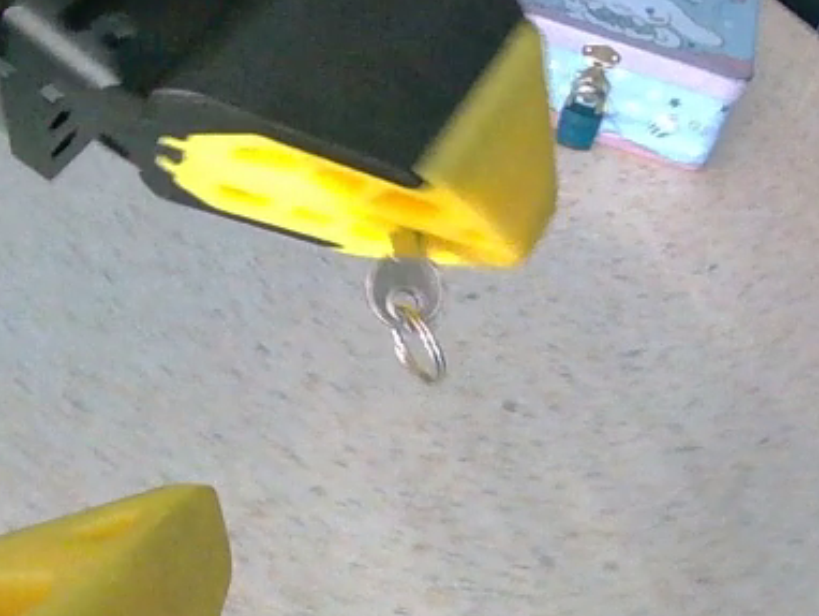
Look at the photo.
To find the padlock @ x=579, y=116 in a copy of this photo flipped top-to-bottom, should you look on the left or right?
right
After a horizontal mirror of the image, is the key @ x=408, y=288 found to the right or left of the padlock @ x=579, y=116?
right
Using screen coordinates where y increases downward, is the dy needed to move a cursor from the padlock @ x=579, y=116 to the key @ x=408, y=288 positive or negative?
positive
